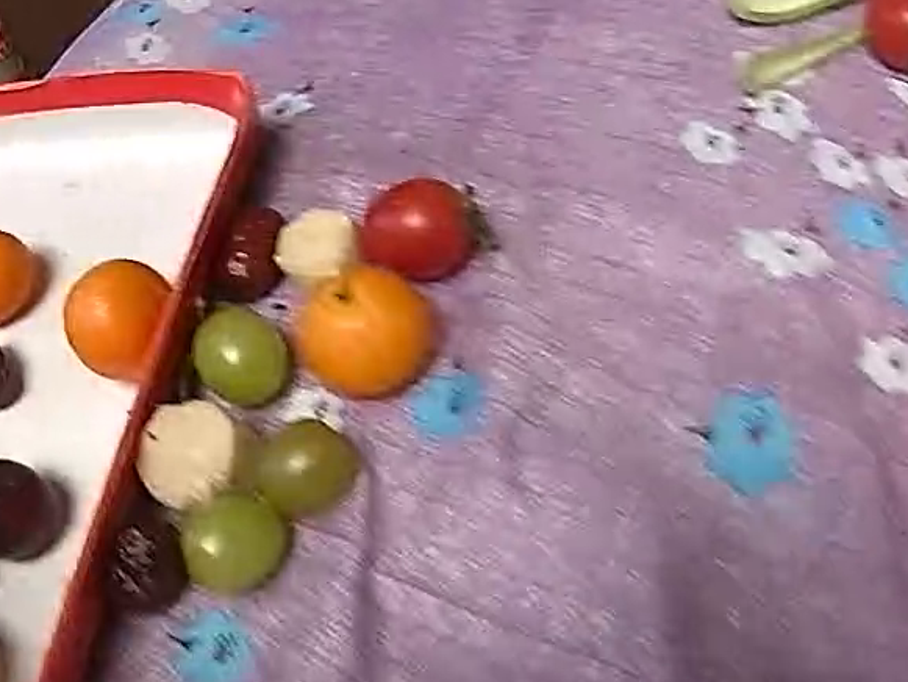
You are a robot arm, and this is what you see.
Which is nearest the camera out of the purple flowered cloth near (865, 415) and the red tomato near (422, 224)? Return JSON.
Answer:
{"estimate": "purple flowered cloth"}
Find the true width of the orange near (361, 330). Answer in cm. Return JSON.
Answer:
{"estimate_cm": 3.5}
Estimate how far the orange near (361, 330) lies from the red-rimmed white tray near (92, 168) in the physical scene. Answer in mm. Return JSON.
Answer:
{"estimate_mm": 155}
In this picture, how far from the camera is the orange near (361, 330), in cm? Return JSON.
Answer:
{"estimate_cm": 25.3}
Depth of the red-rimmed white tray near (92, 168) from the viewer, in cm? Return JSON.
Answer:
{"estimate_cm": 34.4}
